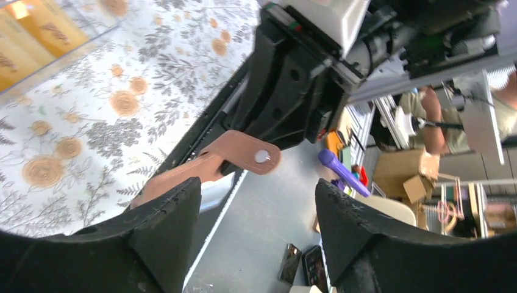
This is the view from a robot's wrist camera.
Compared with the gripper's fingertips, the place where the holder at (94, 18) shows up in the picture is higher.
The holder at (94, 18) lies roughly 0.428 metres from the fingertips.
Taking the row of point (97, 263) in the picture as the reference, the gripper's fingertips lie above it.
